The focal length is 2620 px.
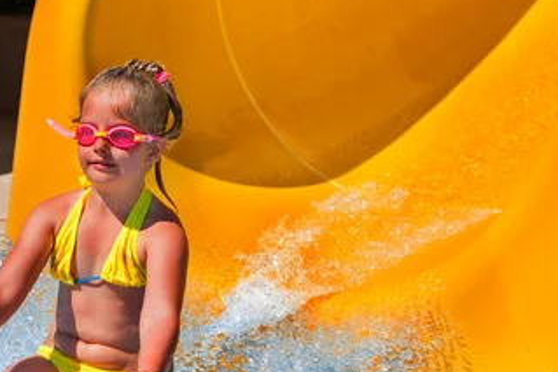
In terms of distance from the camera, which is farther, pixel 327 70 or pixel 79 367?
pixel 327 70

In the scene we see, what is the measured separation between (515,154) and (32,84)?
123 centimetres

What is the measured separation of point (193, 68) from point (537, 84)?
0.86m

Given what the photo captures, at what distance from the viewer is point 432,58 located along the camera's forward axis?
22.7 ft

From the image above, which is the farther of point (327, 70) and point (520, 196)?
point (327, 70)

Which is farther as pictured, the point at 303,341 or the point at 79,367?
the point at 303,341

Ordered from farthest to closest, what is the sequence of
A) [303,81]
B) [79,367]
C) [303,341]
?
[303,81] → [303,341] → [79,367]

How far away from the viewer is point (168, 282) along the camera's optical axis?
4.67 metres

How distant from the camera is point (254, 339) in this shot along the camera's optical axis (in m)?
5.67

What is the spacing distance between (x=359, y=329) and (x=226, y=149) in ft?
3.73

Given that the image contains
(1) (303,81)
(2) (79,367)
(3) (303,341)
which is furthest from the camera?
(1) (303,81)

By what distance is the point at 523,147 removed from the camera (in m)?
6.42

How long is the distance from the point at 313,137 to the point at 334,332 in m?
1.30

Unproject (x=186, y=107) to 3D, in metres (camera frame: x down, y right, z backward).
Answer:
(-0.20, -0.23, -6.57)

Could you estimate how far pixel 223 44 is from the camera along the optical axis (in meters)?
6.70

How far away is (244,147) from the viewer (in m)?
6.73

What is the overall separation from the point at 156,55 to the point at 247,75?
1.37ft

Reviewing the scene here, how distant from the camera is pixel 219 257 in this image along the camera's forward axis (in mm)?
6253

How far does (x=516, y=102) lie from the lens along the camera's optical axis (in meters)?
6.61

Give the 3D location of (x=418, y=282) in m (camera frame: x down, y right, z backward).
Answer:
(0.21, 0.30, -5.69)

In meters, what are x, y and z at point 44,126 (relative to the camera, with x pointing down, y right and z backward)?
(-0.14, -0.54, -5.98)

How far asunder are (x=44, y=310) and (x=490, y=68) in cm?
146

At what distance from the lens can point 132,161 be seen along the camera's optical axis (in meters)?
4.71
